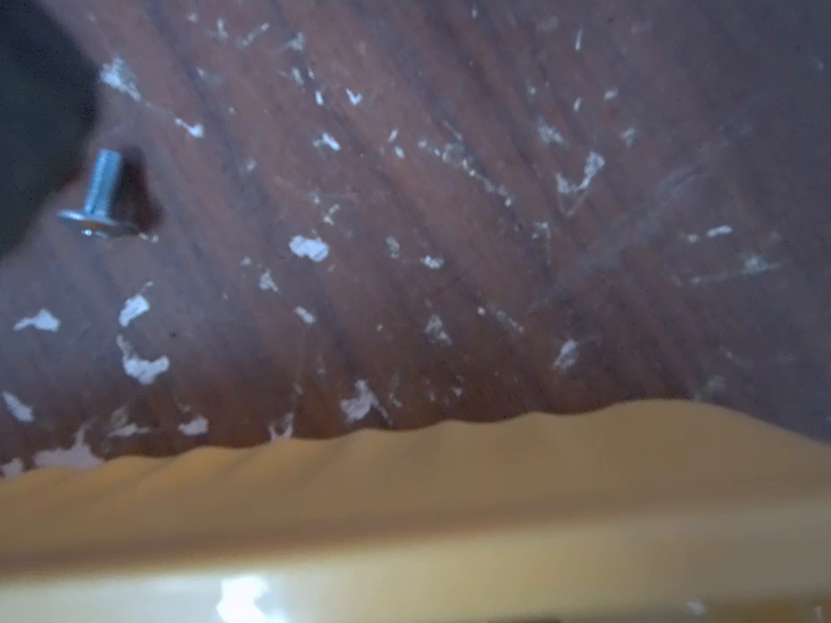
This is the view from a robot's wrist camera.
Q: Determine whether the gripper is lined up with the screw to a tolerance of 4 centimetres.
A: no
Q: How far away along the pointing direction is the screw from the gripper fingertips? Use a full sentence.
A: In the pointing direction, the distance still to close between the jaws and the screw is 2.2 centimetres.
